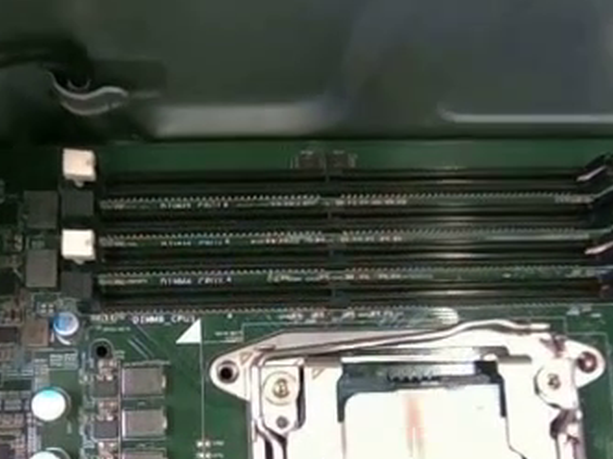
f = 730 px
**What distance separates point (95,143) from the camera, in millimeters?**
196mm or so.

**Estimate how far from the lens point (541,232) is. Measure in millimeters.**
The depth is 207mm.

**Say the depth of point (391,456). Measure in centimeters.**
17.7cm or so.

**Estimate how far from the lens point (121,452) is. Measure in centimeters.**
17.0cm, roughly.

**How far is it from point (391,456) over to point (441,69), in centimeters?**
Somewhere around 9.3cm.

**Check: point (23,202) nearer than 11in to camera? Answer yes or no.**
yes

